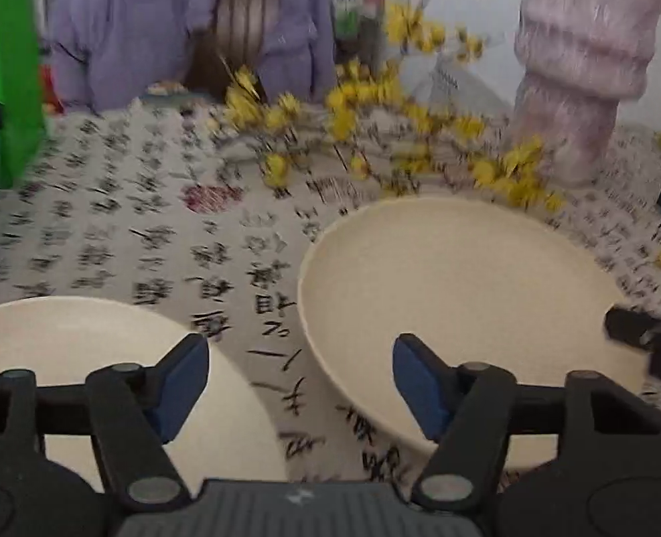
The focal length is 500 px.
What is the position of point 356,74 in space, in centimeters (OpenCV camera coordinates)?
(2.1, -14.3, 35.3)

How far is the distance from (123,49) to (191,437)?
2.878 ft

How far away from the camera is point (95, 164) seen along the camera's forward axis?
0.377m

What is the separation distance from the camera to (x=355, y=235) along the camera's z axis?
0.993 ft

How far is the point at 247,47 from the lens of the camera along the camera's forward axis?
2.927 ft

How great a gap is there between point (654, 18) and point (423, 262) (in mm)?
313

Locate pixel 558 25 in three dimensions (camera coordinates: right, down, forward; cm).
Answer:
(19.7, -19.9, 35.5)

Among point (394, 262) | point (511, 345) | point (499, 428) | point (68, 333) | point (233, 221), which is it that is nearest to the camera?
point (499, 428)

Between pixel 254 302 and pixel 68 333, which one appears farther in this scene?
pixel 254 302

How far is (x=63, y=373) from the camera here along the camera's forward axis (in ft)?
0.698

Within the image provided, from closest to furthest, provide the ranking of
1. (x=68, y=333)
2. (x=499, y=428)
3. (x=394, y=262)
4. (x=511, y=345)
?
(x=499, y=428) < (x=68, y=333) < (x=511, y=345) < (x=394, y=262)

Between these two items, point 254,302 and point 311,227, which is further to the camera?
point 311,227

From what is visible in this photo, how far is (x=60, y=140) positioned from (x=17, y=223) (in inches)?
5.25

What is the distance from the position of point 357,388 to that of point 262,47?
2.729ft

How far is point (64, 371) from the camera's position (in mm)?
213

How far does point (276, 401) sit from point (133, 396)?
15.2 cm

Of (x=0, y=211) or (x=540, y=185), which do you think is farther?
(x=540, y=185)

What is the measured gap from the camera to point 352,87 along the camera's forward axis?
0.348 metres

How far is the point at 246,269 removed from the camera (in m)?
0.301

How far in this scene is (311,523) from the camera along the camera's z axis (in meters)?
0.056

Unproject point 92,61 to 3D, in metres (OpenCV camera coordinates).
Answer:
(-0.473, -0.405, 0.855)

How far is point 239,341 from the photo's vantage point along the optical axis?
0.257 metres

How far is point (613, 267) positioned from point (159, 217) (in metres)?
0.338
